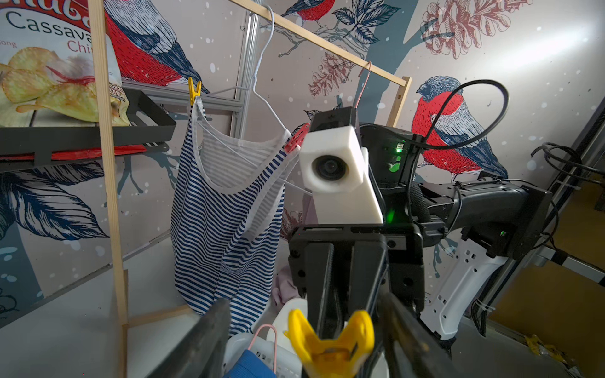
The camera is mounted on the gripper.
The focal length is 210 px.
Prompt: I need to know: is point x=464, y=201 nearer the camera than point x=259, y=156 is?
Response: yes

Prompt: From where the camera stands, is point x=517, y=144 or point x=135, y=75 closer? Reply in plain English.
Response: Closer: point x=135, y=75

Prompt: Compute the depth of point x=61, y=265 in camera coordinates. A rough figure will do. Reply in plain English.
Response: Point x=61, y=265 sits about 48 cm away.

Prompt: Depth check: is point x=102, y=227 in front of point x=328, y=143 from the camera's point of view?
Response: no

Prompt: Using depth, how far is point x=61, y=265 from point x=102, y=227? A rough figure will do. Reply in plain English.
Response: Just about 10 cm.

